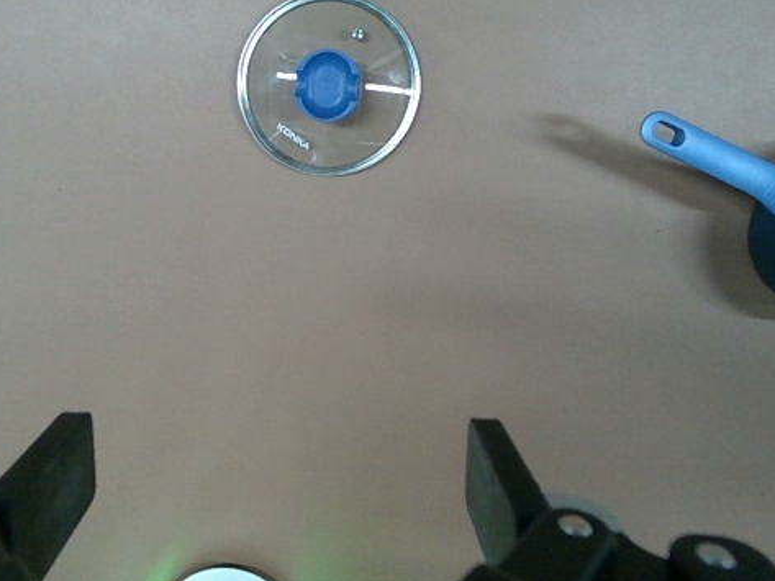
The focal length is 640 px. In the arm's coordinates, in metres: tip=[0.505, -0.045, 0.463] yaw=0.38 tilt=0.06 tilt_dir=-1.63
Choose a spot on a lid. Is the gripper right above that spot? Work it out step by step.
Lid: at (330, 82)
Going straight down, the gripper lands at: (324, 209)
Offset right in the image ≈ 0.009 m
Offset up in the image ≈ 0.118 m
Image right, in the arm's axes = (cos(yaw), sin(yaw)) = (cos(0.38), sin(0.38)) = (0.929, 0.371)
Image up, in the arm's axes = (-sin(yaw), cos(yaw)) = (-0.371, 0.929)
Move = offset right · image right + offset up · image up = 0.009 · (0.929, 0.371) + 0.118 · (-0.371, 0.929) = (-0.035, 0.113) m
Goal = tip + move = (0.505, -0.045) + (-0.035, 0.113) = (0.470, 0.068) m
Length of the move = √((-0.035)² + 0.113²) = 0.118 m
Lined up (within 0.02 m)? 0.118 ≥ 0.02, so no
